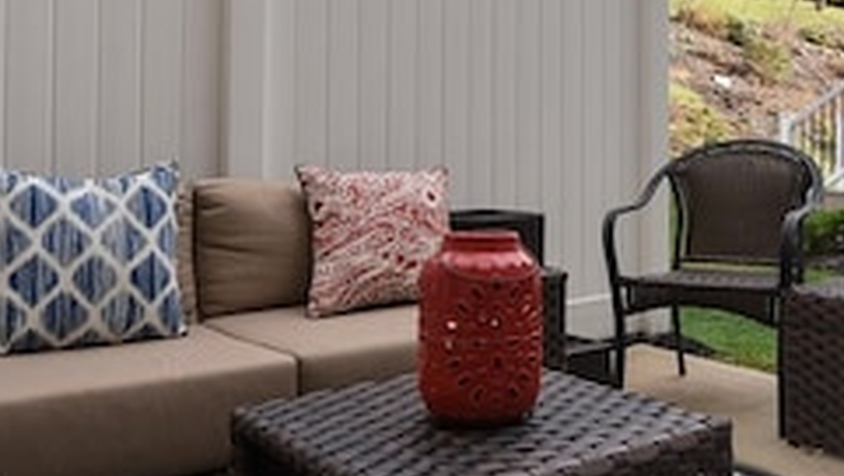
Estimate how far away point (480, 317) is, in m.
1.654
